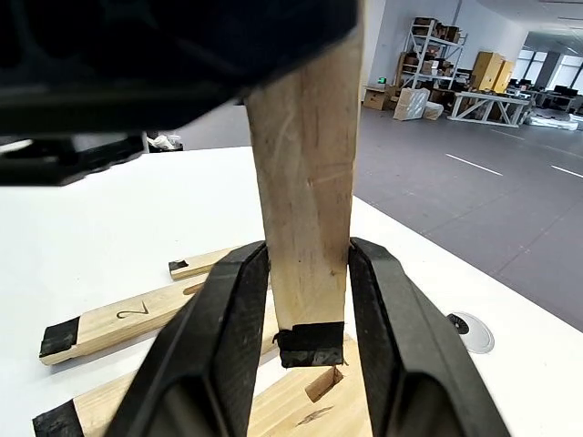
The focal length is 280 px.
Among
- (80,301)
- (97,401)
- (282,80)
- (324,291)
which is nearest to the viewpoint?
(282,80)

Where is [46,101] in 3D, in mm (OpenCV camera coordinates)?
(-71, -36, 76)

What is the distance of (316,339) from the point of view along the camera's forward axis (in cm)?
11.5

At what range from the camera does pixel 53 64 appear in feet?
0.241

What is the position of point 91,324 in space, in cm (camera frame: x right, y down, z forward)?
(-20.3, 9.0, 26.9)

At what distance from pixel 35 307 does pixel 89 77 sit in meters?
0.333

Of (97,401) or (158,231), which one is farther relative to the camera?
(158,231)

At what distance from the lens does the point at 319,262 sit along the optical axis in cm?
10.1

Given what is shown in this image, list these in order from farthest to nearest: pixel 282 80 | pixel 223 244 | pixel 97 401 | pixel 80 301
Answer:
1. pixel 223 244
2. pixel 80 301
3. pixel 97 401
4. pixel 282 80

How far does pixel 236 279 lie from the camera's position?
0.248 ft

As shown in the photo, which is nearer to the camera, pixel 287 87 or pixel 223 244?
pixel 287 87

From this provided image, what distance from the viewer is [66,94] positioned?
75 mm

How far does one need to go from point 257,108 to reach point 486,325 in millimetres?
379

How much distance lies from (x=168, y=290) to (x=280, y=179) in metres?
0.281

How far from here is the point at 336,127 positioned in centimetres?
8.0

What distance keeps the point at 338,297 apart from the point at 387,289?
41 mm

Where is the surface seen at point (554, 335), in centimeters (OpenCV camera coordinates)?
(30.9, 12.5, 33.2)

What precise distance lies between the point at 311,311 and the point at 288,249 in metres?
0.029

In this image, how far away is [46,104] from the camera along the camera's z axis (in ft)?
0.254

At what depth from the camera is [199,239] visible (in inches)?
16.45

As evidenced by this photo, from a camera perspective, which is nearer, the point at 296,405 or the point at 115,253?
the point at 296,405

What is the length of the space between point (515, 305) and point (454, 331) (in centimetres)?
40.5

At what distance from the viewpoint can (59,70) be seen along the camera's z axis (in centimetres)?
7.4
